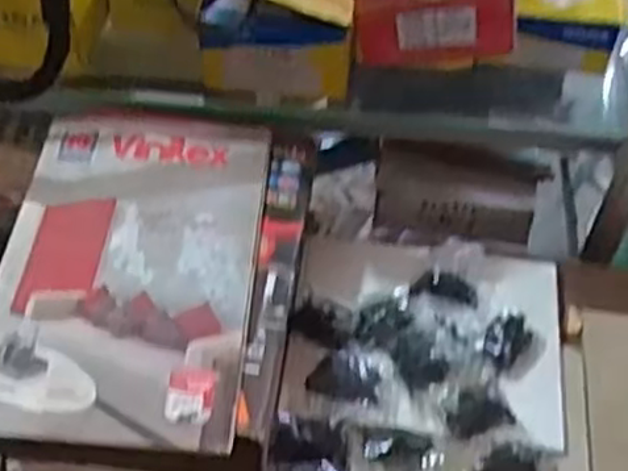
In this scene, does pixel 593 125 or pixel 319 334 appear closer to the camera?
pixel 319 334

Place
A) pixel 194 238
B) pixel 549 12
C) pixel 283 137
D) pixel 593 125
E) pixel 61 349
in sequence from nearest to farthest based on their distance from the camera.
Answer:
pixel 61 349
pixel 194 238
pixel 283 137
pixel 549 12
pixel 593 125

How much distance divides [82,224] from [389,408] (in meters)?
0.308

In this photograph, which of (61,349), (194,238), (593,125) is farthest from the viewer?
(593,125)

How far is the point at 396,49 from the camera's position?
2.803ft

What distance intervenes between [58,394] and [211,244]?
18.0 cm

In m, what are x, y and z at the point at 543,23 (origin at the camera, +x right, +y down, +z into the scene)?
(0.236, -0.220, 0.924)

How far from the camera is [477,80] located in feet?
3.304

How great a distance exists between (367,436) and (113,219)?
0.287 m

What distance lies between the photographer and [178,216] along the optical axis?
2.522ft

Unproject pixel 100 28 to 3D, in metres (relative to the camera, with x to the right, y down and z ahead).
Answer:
(-0.233, -0.226, 0.961)

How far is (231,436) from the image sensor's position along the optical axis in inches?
25.20

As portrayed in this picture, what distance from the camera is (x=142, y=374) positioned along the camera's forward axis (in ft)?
2.182

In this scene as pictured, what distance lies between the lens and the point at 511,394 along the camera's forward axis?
790mm

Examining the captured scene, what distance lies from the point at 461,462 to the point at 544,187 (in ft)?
1.634

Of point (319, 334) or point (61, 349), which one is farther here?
point (319, 334)

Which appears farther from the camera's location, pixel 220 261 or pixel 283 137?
pixel 283 137

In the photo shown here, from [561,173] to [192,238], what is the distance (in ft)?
1.874

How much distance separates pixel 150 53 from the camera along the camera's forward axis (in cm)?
99.3

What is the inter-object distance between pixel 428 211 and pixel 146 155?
0.359m

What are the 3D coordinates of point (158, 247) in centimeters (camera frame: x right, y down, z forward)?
(-13.2, 1.1, 74.6)

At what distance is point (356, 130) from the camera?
1.016 metres

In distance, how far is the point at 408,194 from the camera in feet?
3.435
